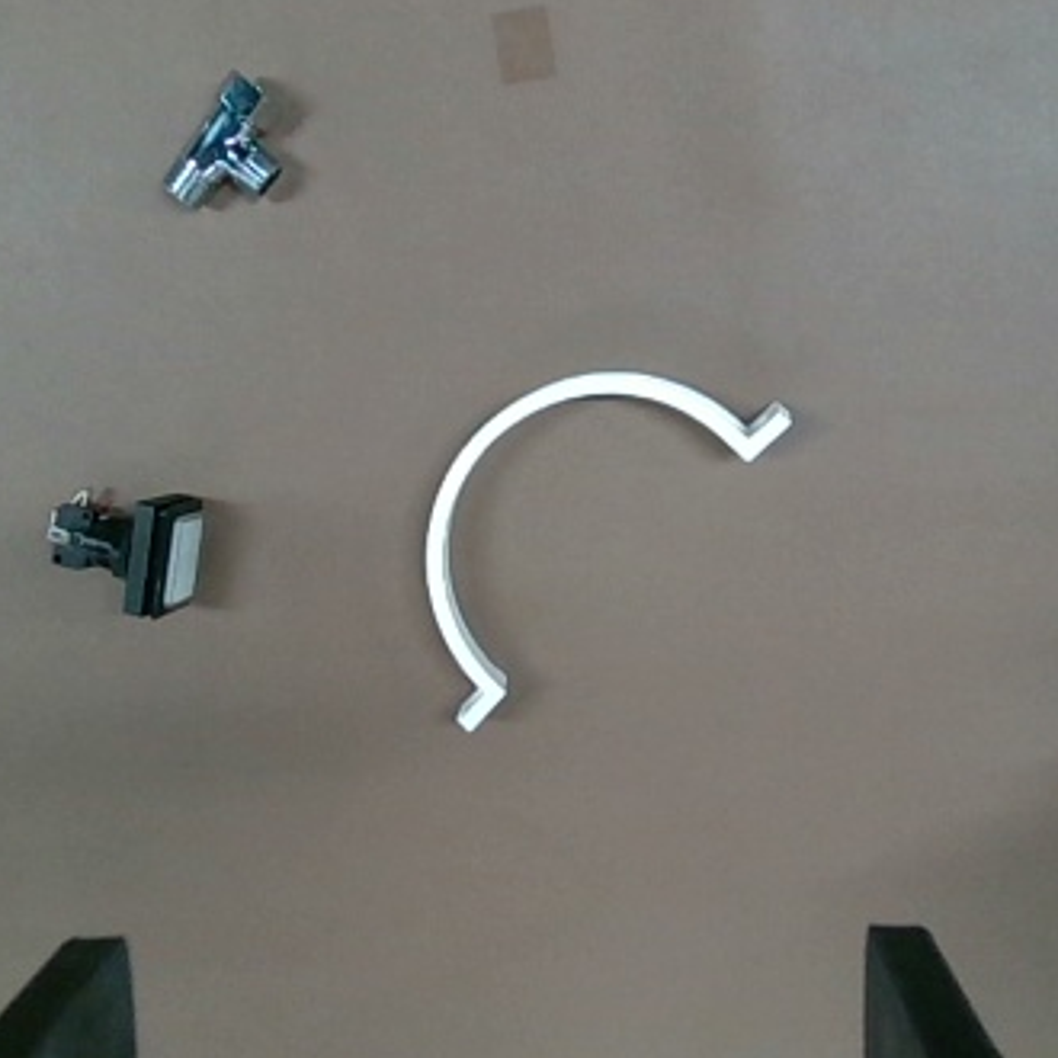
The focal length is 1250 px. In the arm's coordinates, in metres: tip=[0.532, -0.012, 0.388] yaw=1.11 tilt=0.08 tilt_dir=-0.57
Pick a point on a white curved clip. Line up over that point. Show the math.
White curved clip: pixel (597, 386)
Going straight down, the gripper lands at: (568, 476)
Error right in the image ≈ 0.014 m
Error up in the image ≈ 0.040 m
Image right, in the arm's axes = (cos(yaw), sin(yaw)) = (cos(1.11), sin(1.11)) = (0.445, 0.896)
Image up, in the arm's axes = (-sin(yaw), cos(yaw)) = (-0.896, 0.445)
Move = error right * image right + error up * image up = 0.014 * (0.445, 0.896) + 0.040 * (-0.896, 0.445) = (-0.030, 0.030) m
Goal = tip + move = (0.532, -0.012) + (-0.030, 0.030) = (0.502, 0.018) m
Distance to move = sqrt((-0.030)^2 + 0.030^2) = 0.042 m
Lined up already (within 0.02 m)? 0.042 >= 0.02, so no
